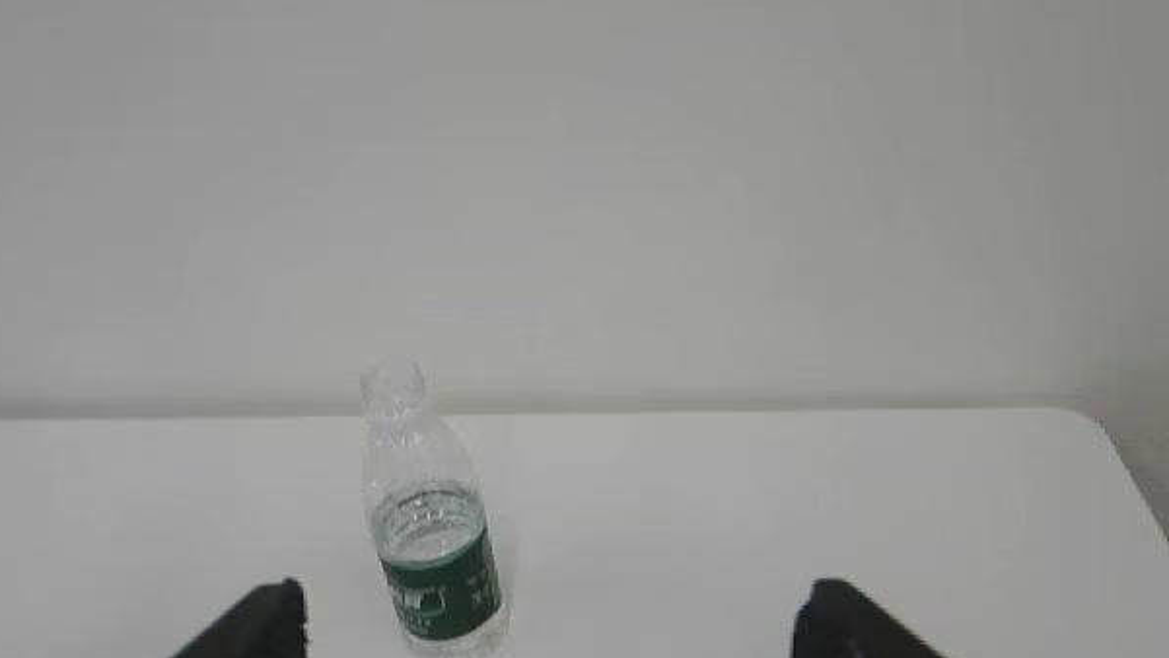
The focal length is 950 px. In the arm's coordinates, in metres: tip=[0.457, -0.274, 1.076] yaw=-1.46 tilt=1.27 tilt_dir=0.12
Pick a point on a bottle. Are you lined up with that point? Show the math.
Bottle: pixel (423, 501)
Spot straight below the gripper: below the image
Gap right in the image ≈ -0.059 m
Gap up in the image ≈ 0.249 m
Image right, in the arm's axes = (cos(yaw), sin(yaw)) = (cos(-1.46), sin(-1.46)) = (0.111, -0.994)
Image up, in the arm's axes = (-sin(yaw), cos(yaw)) = (0.994, 0.111)
Move = gap right * image right + gap up * image up = -0.059 * (0.111, -0.994) + 0.249 * (0.994, 0.111) = (0.241, 0.086) m
Goal = tip + move = (0.457, -0.274) + (0.241, 0.086) = (0.698, -0.188) m
Distance to move = sqrt(0.241^2 + 0.086^2) = 0.256 m
Lined up (within 0.02 m)? 0.256 >= 0.02, so no
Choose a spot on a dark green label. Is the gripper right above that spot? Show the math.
Dark green label: pixel (450, 598)
Spot straight below the gripper: below the image
Gap right in the image ≈ -0.050 m
Gap up in the image ≈ 0.232 m
Image right, in the arm's axes = (cos(yaw), sin(yaw)) = (cos(-1.46), sin(-1.46)) = (0.111, -0.994)
Image up, in the arm's axes = (-sin(yaw), cos(yaw)) = (0.994, 0.111)
Move = gap right * image right + gap up * image up = -0.050 * (0.111, -0.994) + 0.232 * (0.994, 0.111) = (0.225, 0.075) m
Goal = tip + move = (0.457, -0.274) + (0.225, 0.075) = (0.682, -0.199) m
Distance to move = sqrt(0.225^2 + 0.075^2) = 0.237 m
Lined up (within 0.02 m)? 0.237 >= 0.02, so no
